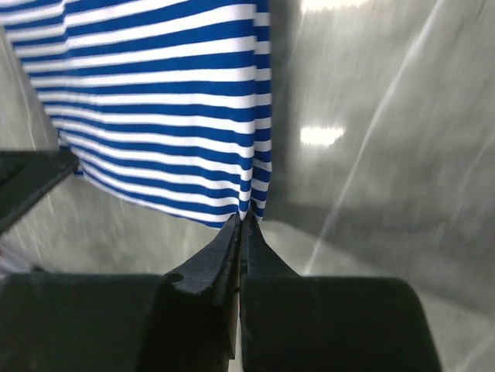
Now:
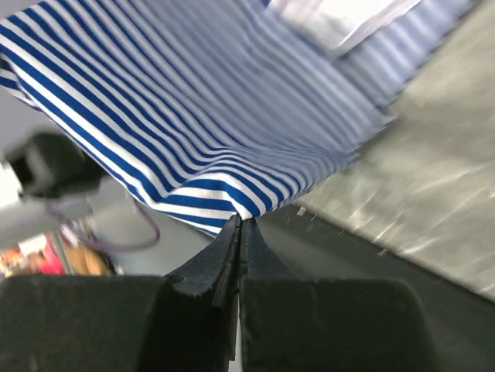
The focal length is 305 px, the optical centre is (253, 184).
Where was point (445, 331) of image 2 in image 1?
out of view
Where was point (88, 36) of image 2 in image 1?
out of view
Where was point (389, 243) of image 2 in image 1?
out of view
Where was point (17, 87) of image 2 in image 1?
out of view
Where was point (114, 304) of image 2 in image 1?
on the gripper
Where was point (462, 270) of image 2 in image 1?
out of view
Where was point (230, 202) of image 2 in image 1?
moved
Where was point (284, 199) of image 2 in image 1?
moved
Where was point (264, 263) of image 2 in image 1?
on the gripper
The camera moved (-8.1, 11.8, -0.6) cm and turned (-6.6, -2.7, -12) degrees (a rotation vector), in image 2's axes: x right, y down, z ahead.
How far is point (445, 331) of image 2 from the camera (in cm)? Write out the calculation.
Same point in image 1: out of view, so can't triangulate
Depth ≈ 23.0 cm
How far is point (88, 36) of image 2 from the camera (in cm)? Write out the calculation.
Same point in image 1: out of view, so can't triangulate
Depth ≈ 16.9 cm
